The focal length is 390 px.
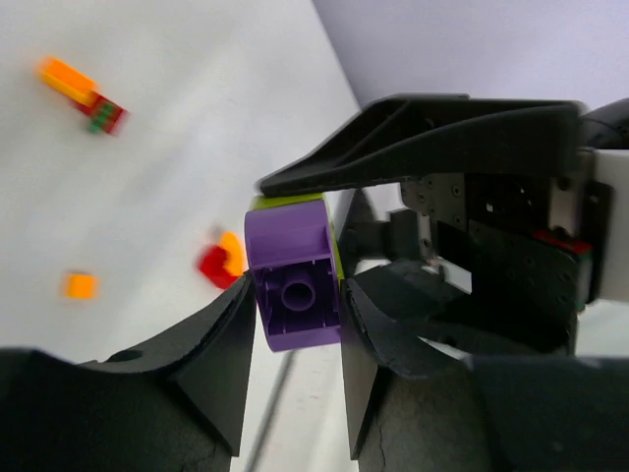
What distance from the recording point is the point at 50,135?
26.1 centimetres

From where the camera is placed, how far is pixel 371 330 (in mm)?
91

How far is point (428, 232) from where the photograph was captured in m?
0.212

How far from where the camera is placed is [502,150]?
0.399 feet

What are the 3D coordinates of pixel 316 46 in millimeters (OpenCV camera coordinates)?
(6, -293, 585)

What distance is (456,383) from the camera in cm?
3.7

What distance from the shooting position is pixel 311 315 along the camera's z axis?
152mm

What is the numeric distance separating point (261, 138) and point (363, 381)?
0.414 metres

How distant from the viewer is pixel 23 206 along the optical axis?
24.5cm

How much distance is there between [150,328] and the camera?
0.319 metres

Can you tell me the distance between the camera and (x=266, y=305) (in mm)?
151

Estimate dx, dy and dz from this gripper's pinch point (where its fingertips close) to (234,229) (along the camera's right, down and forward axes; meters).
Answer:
(-0.078, -0.027, 0.261)

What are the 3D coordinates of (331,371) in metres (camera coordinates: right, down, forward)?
(0.027, 0.196, 0.568)

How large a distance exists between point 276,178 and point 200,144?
242 millimetres

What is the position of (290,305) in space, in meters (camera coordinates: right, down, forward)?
(-0.009, 0.025, 0.145)

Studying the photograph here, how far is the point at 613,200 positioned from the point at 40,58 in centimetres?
33.4

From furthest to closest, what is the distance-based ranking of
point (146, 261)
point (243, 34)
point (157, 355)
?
point (243, 34)
point (146, 261)
point (157, 355)

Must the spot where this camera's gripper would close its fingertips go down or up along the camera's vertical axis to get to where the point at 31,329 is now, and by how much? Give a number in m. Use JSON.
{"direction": "down", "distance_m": 0.041}

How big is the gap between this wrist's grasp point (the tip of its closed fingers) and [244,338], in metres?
0.037

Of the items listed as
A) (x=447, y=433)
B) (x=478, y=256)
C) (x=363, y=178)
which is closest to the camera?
(x=447, y=433)

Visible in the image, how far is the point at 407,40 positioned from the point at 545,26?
0.201m

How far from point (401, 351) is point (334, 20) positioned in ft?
2.230

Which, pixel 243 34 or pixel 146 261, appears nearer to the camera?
pixel 146 261

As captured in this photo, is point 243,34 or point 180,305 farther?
point 243,34

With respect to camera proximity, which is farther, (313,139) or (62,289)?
(313,139)

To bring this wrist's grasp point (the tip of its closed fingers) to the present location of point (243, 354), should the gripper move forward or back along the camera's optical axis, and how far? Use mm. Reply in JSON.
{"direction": "back", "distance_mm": 32}

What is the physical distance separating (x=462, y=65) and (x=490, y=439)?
28.52 inches
